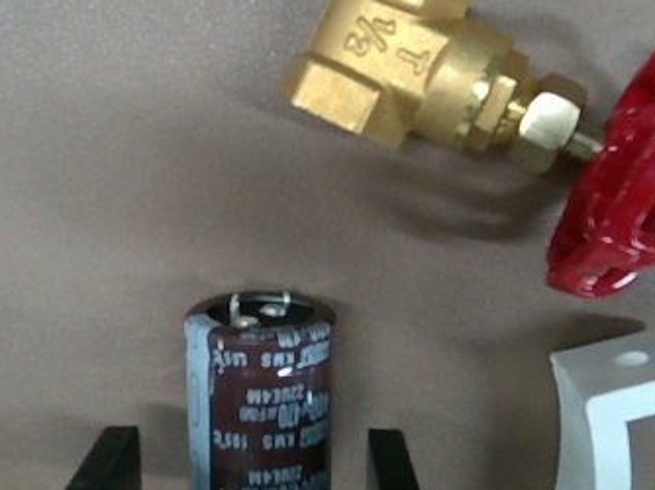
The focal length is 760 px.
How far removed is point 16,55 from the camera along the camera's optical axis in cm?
15.3

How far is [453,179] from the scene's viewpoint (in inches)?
6.41

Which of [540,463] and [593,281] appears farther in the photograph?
[540,463]

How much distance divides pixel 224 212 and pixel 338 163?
26 millimetres

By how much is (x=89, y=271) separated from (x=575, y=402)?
0.345 ft

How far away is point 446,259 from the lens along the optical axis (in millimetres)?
166

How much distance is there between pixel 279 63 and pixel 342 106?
0.025 meters

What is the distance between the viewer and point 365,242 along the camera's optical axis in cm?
16.5

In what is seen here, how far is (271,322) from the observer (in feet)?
0.496

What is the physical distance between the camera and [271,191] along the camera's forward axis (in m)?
0.161

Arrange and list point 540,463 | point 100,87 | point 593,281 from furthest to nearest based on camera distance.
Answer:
1. point 540,463
2. point 100,87
3. point 593,281

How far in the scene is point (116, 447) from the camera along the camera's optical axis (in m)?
0.149

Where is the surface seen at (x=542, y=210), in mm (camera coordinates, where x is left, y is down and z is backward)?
(-46, -8, -165)

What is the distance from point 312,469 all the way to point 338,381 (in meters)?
0.025

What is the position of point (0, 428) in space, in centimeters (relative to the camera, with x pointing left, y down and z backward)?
(7.3, 4.1, -16.9)

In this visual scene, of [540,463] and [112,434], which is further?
[540,463]

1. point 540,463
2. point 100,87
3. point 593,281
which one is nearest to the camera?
point 593,281

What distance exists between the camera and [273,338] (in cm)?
14.3

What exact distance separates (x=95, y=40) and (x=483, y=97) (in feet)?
0.260

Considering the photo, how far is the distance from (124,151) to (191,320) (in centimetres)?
3.9

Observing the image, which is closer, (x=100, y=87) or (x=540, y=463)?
(x=100, y=87)

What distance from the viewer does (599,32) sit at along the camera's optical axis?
15.8 cm

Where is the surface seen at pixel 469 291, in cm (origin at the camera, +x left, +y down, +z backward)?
(-3.1, 1.0, -16.8)
